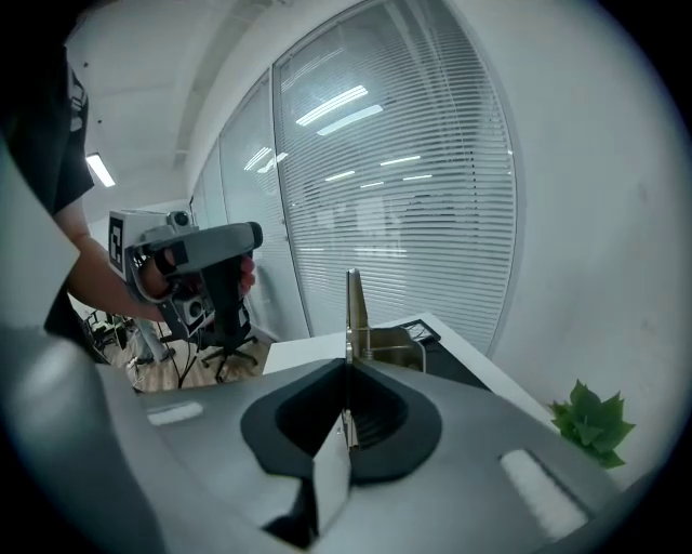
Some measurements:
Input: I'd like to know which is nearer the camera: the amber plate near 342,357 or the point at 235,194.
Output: no amber plate visible
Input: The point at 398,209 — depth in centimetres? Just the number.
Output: 63.2
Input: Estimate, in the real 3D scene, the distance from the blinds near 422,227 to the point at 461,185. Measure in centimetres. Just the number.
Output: 21.9
